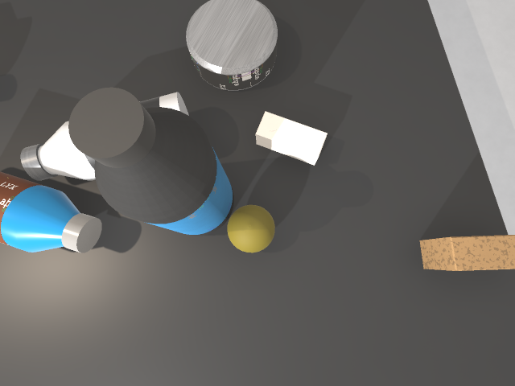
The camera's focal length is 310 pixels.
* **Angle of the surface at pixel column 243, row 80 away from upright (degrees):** 0
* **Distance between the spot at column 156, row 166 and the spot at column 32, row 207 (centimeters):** 15.8
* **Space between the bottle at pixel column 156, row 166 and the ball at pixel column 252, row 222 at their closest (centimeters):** 0.4
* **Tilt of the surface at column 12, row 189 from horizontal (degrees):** 39
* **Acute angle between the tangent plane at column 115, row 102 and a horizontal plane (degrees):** 0
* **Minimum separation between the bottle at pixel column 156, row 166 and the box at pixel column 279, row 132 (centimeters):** 4.3
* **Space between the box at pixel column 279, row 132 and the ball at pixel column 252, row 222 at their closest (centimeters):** 5.8
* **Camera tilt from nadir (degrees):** 12
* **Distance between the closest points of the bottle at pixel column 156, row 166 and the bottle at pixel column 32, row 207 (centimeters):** 4.8
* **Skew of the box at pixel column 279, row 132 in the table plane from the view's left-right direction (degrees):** 22
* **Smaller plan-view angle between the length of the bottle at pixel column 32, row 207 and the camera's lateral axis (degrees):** 17
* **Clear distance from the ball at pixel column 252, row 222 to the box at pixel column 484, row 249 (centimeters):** 12.7
